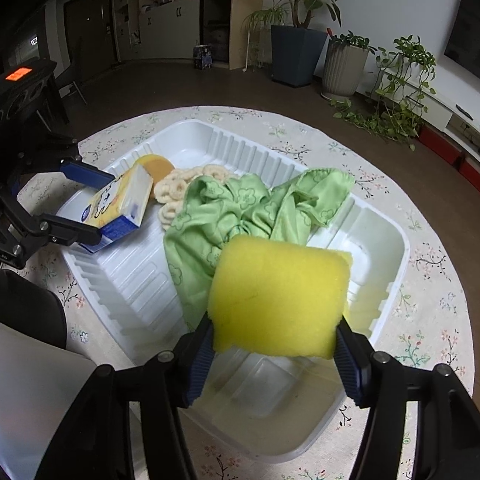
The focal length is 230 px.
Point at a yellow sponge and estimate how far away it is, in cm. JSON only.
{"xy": [276, 299], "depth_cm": 10.1}
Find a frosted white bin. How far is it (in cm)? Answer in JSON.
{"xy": [268, 407], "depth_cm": 12.3}
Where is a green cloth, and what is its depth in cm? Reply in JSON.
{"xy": [217, 212], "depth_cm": 12.1}
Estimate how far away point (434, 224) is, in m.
0.86
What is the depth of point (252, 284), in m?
0.10
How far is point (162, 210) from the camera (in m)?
0.15
